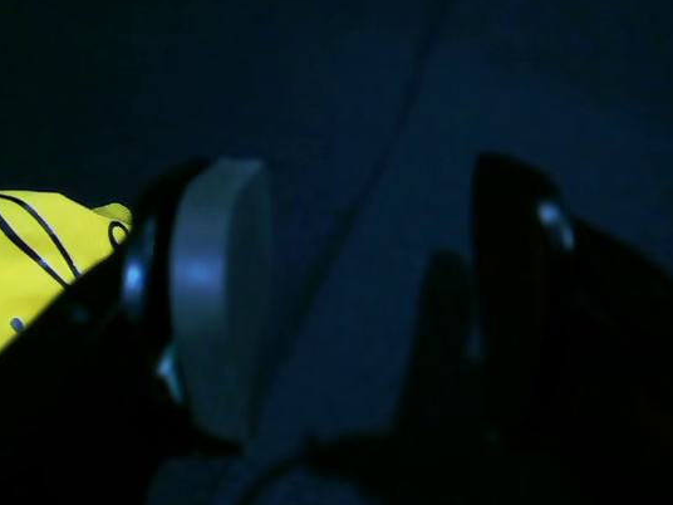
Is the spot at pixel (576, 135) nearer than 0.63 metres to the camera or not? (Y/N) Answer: Y
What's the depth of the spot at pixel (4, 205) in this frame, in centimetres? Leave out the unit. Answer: 31.9
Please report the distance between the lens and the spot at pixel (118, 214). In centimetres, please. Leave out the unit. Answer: 32.2
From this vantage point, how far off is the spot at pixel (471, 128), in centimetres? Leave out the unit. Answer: 32.0
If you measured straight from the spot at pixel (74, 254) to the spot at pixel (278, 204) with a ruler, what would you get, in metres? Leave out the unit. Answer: 0.093
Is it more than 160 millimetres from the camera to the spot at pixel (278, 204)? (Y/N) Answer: Y
